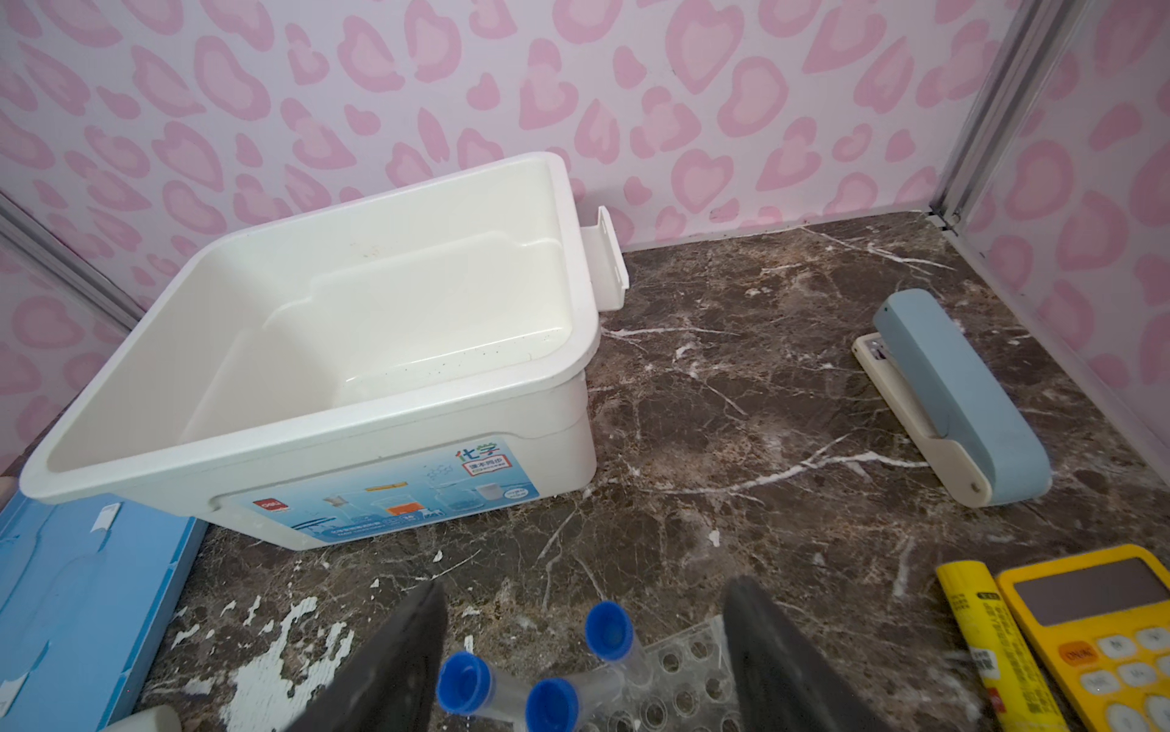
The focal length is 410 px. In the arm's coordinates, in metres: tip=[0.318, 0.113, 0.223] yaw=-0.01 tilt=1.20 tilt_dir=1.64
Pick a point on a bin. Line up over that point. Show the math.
Bin: pixel (359, 354)
Going straight down, the gripper lands at: (609, 646)
Gap right in the picture ≈ -0.275 m
Gap up in the picture ≈ 0.284 m
Picture right, in the arm's axes = (cos(yaw), sin(yaw)) = (cos(-0.01), sin(-0.01)) = (1.000, -0.010)
Picture up, in the arm's axes = (-sin(yaw), cos(yaw)) = (0.010, 1.000)
Move = gap right × picture right + gap up × picture up = -0.275 × (1.000, -0.010) + 0.284 × (0.010, 1.000) = (-0.272, 0.287) m
Target = tip + move = (0.318, 0.113) + (-0.272, 0.287) = (0.046, 0.400) m
Distance to move = √((-0.272)² + 0.287²) = 0.395 m
Lined up before moving (within 0.02 m)? 0.395 ≥ 0.02, so no
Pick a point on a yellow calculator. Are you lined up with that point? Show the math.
Yellow calculator: pixel (1054, 598)
Going straight down, the gripper lands at: (609, 646)
Gap right in the picture ≈ 0.237 m
Gap up in the picture ≈ 0.035 m
Picture right, in the arm's axes = (cos(yaw), sin(yaw)) = (cos(-0.01), sin(-0.01)) = (1.000, -0.010)
Picture up, in the arm's axes = (-sin(yaw), cos(yaw)) = (0.010, 1.000)
Move = gap right × picture right + gap up × picture up = 0.237 × (1.000, -0.010) + 0.035 × (0.010, 1.000) = (0.237, 0.033) m
Target = tip + move = (0.318, 0.113) + (0.237, 0.033) = (0.555, 0.146) m
Distance to move = √(0.237² + 0.033²) = 0.239 m
Lined up (within 0.02 m)? 0.239 ≥ 0.02, so no
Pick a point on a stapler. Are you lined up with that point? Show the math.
Stapler: pixel (972, 435)
Going straight down, the gripper lands at: (609, 646)
Gap right in the picture ≈ 0.228 m
Gap up in the picture ≈ 0.118 m
Picture right, in the arm's axes = (cos(yaw), sin(yaw)) = (cos(-0.01), sin(-0.01)) = (1.000, -0.010)
Picture up, in the arm's axes = (-sin(yaw), cos(yaw)) = (0.010, 1.000)
Move = gap right × picture right + gap up × picture up = 0.228 × (1.000, -0.010) + 0.118 × (0.010, 1.000) = (0.229, 0.116) m
Target = tip + move = (0.318, 0.113) + (0.229, 0.116) = (0.547, 0.229) m
Distance to move = √(0.229² + 0.116²) = 0.257 m
Lined up (within 0.02 m)? 0.257 ≥ 0.02, so no
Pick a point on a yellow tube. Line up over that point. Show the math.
Yellow tube: pixel (1013, 679)
Going straight down, the gripper lands at: (609, 646)
Gap right in the picture ≈ 0.190 m
Gap up in the picture ≈ 0.000 m
Picture right, in the arm's axes = (cos(yaw), sin(yaw)) = (cos(-0.01), sin(-0.01)) = (1.000, -0.010)
Picture up, in the arm's axes = (-sin(yaw), cos(yaw)) = (0.010, 1.000)
Move = gap right × picture right + gap up × picture up = 0.190 × (1.000, -0.010) + 0.000 × (0.010, 1.000) = (0.190, -0.002) m
Target = tip + move = (0.318, 0.113) + (0.190, -0.002) = (0.508, 0.111) m
Distance to move = √(0.190² + (-0.002)²) = 0.190 m
Lined up before moving (within 0.02 m)? 0.190 ≥ 0.02, so no
